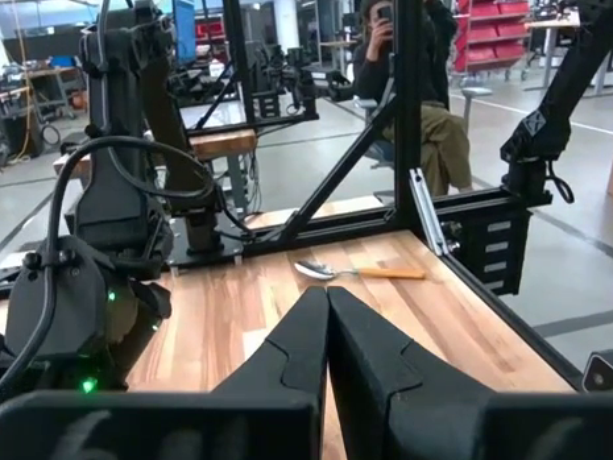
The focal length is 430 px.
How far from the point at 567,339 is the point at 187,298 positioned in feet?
5.779

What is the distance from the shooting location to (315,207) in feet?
2.508

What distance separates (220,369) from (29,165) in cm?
567.3

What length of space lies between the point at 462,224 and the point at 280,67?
152.4 cm

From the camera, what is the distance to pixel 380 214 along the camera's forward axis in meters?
0.825

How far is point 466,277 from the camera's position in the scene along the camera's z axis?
631 mm

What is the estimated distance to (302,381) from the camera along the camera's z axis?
60 millimetres

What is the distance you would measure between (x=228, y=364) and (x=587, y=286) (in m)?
2.205

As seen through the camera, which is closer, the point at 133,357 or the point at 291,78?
the point at 133,357

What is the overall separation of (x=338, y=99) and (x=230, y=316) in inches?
50.66

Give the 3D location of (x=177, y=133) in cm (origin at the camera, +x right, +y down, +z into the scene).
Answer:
(-17.5, -13.0, 57.2)

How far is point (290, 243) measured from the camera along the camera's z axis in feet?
2.492

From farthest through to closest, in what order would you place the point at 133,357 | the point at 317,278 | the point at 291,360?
the point at 317,278
the point at 133,357
the point at 291,360

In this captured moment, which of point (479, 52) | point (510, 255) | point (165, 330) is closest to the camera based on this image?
point (165, 330)

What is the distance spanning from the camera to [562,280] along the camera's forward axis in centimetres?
221.6

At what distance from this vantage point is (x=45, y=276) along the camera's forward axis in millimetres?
259

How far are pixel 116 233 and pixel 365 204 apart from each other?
62.1cm

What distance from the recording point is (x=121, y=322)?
0.293 meters

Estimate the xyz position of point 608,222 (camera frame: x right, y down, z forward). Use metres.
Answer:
(1.910, -0.050, 2.755)

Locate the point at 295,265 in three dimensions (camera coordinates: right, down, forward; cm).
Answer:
(-1.8, 5.8, 69.3)

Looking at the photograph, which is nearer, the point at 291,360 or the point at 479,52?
the point at 291,360

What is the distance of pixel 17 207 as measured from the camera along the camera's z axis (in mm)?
3724

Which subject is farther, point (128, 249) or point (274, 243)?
point (274, 243)
